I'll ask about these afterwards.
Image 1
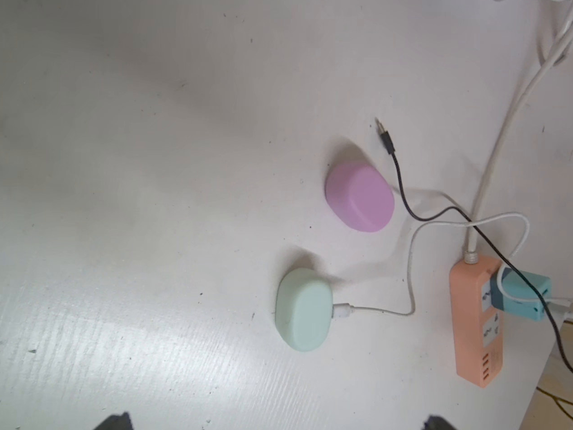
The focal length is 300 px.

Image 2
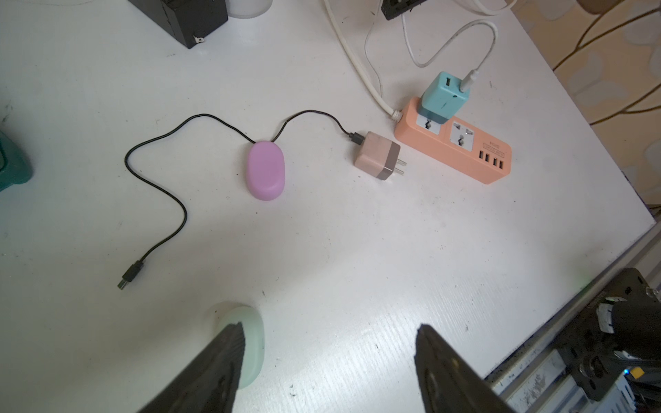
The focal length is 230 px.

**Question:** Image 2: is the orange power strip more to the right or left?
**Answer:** Right.

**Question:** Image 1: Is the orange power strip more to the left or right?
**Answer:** Right.

